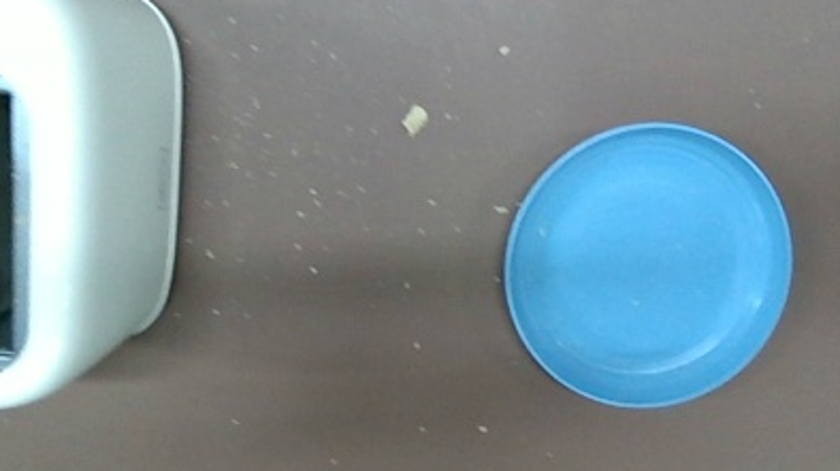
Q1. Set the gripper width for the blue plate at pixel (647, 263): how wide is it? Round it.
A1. 20 centimetres.

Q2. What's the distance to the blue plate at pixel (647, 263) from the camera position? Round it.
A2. 58 centimetres.

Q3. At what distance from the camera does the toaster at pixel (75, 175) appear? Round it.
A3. 39 centimetres.

